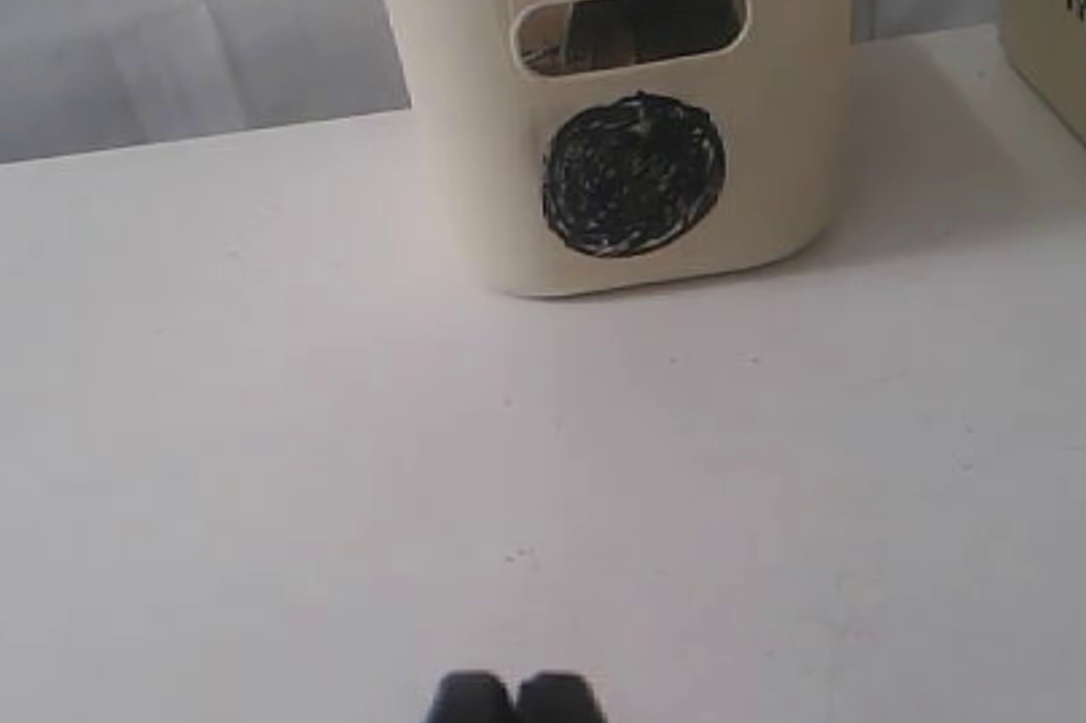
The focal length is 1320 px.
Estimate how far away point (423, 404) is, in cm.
47.0
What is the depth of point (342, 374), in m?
0.496
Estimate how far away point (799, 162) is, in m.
0.482
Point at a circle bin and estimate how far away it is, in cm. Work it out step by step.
Location: (627, 84)
Edges: (404, 63), (848, 63)
Apparent span = 848 - 404 = 444 px
Actual span: about 15.8 cm
Depth = focal length * actual span / apparent span = 1320 * 15.8 / 444 = 47.0 cm
